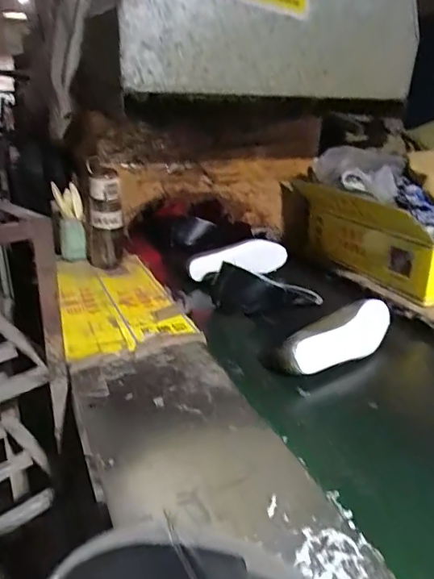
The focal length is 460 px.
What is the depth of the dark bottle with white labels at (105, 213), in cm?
105.1
